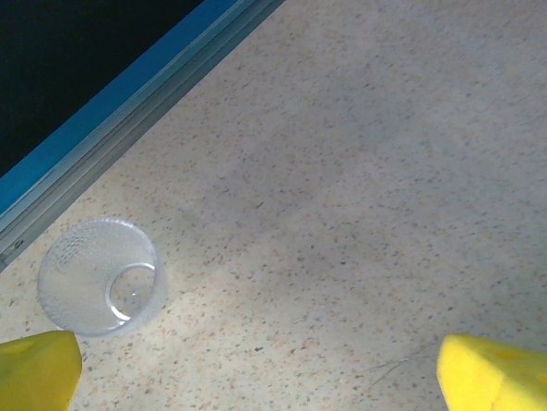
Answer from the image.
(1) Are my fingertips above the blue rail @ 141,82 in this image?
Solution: no
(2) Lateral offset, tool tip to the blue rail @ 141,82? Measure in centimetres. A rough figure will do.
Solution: 12 cm left
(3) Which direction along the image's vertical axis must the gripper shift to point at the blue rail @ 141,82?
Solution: up
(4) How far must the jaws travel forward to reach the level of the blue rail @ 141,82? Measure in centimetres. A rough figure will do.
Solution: 33 cm
